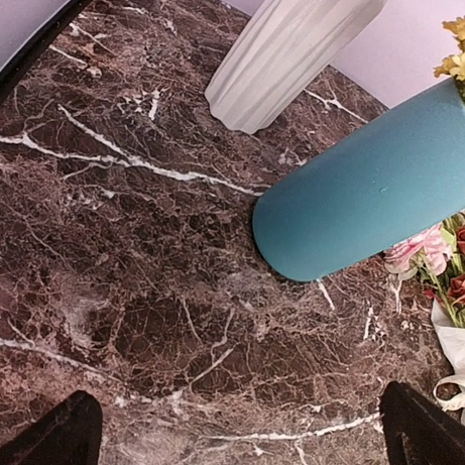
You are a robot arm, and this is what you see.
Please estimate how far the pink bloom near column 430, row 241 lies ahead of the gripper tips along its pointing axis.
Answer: The pink bloom near column 430, row 241: 0.265 m.
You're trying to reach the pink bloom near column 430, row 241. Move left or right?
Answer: Looks like right.
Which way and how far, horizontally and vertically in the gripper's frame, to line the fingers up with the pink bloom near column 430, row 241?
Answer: The gripper should go 0.227 m to the right and 0.075 m down.
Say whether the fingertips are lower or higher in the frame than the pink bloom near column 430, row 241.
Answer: In the frame, the fingertips appear lower than the pink bloom near column 430, row 241.
